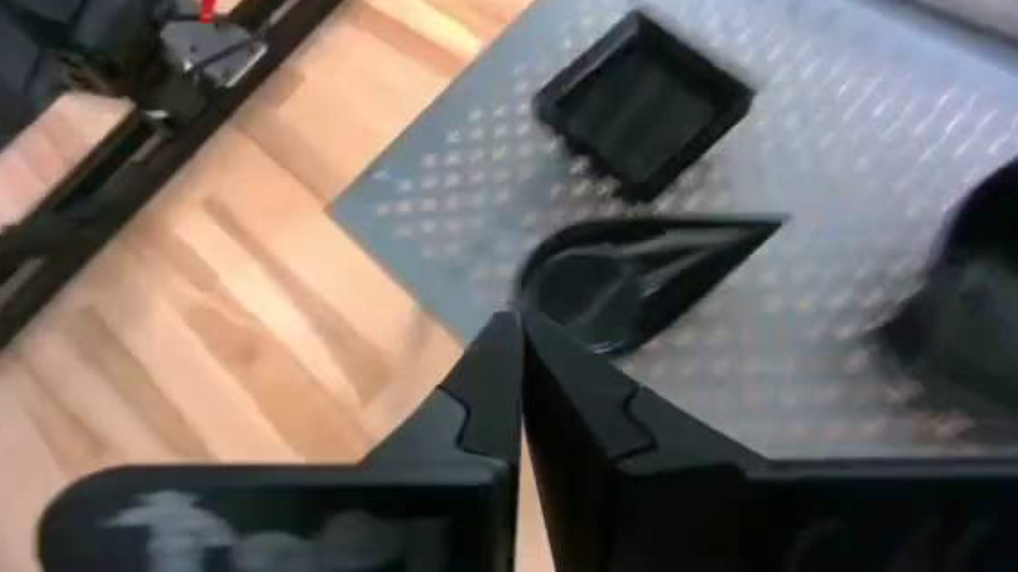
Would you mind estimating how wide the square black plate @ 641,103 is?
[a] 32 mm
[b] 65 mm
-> [b]
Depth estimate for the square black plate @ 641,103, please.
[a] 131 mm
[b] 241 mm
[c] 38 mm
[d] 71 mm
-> [b]
